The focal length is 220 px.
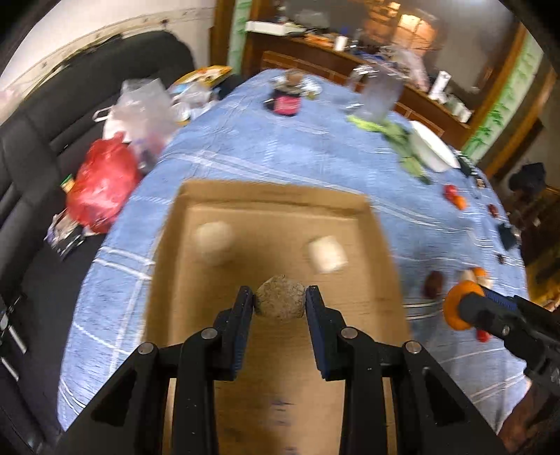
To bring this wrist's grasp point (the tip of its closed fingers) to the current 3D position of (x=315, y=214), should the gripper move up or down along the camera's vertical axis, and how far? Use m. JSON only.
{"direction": "up", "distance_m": 0.059}

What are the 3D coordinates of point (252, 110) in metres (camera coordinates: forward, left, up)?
(0.339, 0.047, 0.227)

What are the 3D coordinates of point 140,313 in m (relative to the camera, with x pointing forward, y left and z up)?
(0.146, 0.118, -0.066)

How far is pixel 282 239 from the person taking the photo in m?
0.217

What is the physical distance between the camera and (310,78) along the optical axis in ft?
1.608

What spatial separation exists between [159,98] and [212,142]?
0.454 metres

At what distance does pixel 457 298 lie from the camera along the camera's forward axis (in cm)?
9.9

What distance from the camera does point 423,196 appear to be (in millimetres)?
315

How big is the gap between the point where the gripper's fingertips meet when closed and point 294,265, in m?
0.076

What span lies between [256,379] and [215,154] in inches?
10.12

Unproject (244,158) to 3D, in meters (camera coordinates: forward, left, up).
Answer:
(0.265, 0.045, 0.101)

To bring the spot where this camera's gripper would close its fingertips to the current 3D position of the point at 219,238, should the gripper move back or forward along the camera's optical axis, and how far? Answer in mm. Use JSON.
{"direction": "forward", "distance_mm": 39}

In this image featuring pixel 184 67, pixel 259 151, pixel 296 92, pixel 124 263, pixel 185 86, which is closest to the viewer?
pixel 124 263

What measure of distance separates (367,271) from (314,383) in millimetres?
128

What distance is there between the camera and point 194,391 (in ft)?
0.160

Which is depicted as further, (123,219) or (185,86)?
(185,86)

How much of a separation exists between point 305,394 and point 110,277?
201 mm

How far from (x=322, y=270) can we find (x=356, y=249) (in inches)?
2.50

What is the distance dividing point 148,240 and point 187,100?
789 mm

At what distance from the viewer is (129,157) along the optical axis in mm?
490

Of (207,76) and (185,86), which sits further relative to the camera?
(207,76)

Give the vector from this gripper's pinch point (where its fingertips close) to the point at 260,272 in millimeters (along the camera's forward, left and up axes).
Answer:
(64, 16, 1)

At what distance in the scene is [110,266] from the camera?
15.8 cm

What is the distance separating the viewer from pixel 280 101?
331 millimetres

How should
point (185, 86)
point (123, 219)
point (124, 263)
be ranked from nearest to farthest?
point (124, 263)
point (123, 219)
point (185, 86)

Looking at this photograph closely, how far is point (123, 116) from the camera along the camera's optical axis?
423mm

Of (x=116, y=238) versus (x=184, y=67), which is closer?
(x=116, y=238)
